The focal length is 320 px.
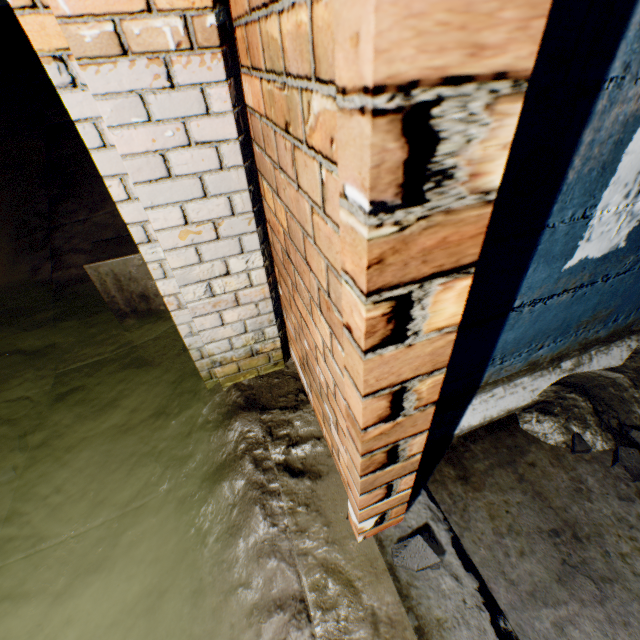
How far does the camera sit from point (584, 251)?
1.08 meters

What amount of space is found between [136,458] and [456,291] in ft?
6.27

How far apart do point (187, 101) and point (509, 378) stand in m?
1.61

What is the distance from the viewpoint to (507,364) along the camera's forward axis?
4.57 ft

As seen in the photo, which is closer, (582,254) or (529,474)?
(582,254)

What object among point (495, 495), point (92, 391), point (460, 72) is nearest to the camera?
point (460, 72)

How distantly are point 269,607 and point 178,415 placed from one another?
42.8 inches

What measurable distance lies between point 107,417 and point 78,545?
0.71 m

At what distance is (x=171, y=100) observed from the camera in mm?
902

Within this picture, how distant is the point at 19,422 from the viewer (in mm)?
2203

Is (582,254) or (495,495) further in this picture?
(495,495)

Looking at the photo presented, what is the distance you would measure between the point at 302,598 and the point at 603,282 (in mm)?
1580

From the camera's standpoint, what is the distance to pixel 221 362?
5.27ft

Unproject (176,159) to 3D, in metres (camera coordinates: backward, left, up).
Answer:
(-1.01, 0.45, 0.50)

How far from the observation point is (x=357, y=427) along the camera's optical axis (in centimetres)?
68

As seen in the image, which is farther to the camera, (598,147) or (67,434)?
(67,434)

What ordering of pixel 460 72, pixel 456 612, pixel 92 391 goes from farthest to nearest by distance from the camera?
pixel 92 391
pixel 456 612
pixel 460 72

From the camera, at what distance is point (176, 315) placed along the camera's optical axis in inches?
57.4

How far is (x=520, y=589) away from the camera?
1.03 meters

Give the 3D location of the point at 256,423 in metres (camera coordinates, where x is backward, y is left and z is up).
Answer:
(-1.53, 0.30, -0.49)

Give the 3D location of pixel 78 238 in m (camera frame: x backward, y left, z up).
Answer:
(-2.83, 2.13, 0.72)

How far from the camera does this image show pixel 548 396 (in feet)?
4.84

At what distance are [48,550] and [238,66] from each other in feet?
7.09
